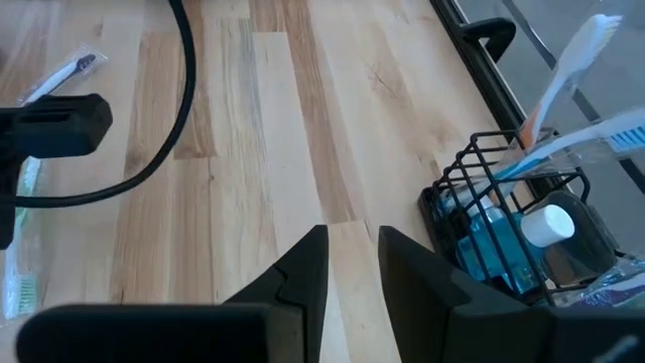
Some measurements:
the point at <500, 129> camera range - 38.0 cm
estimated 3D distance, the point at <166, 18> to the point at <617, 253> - 50.2 cm
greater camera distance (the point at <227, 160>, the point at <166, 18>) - the point at <166, 18>
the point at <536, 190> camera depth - 33.3 cm
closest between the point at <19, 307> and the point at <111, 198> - the point at <19, 307>
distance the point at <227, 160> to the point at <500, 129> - 31.0 cm
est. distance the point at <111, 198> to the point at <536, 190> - 40.8 cm
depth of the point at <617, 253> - 20.6 cm
